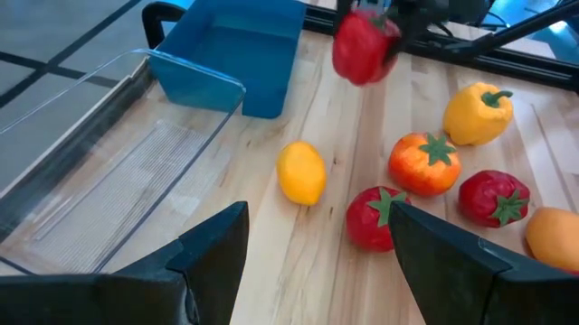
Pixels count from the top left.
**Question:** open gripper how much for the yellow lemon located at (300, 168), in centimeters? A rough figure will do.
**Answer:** Looks like 5 cm.

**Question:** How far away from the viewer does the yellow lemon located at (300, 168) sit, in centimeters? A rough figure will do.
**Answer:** The depth is 32 cm.

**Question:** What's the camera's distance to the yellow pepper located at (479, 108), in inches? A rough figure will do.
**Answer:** I'd say 15 in.

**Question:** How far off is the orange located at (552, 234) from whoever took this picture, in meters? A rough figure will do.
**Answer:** Maybe 0.31 m.

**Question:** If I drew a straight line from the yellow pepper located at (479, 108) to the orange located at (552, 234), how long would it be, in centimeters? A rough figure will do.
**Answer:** approx 17 cm

